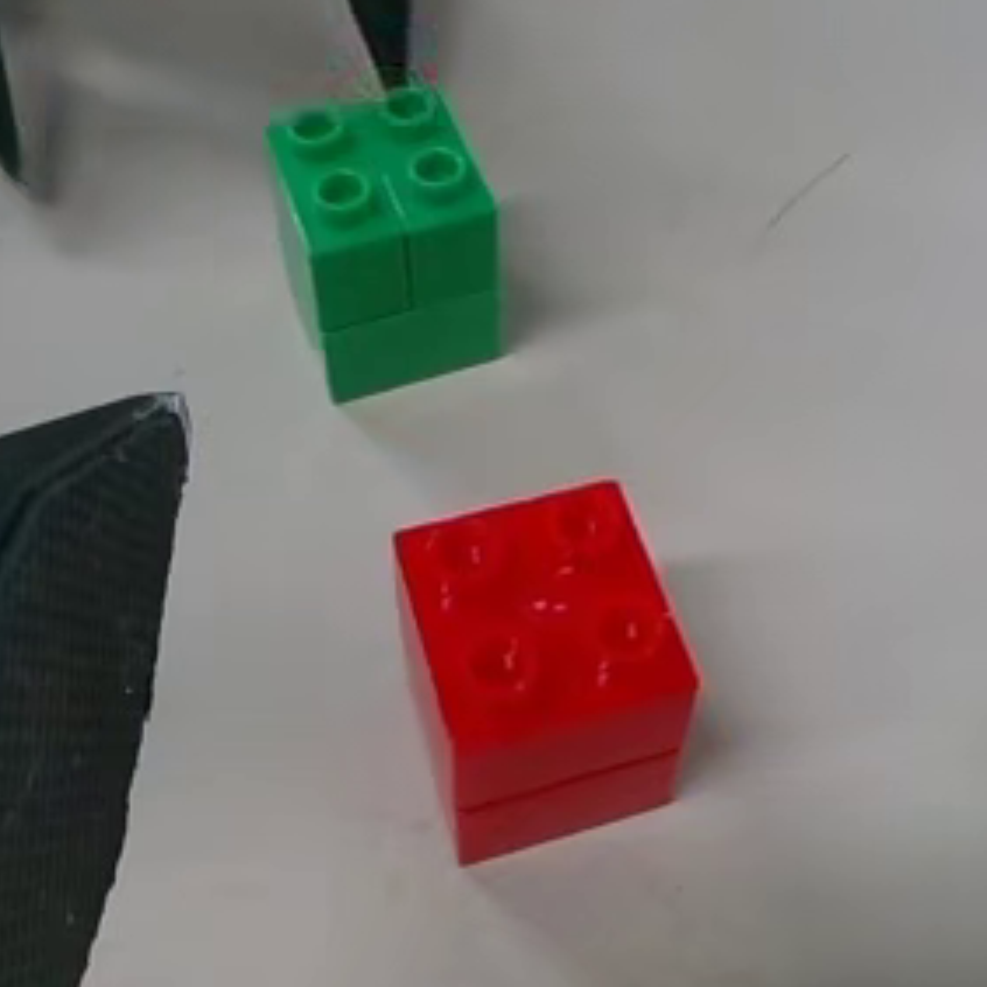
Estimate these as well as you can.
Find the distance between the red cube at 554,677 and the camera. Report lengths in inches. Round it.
6 in
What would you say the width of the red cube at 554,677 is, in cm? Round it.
3 cm
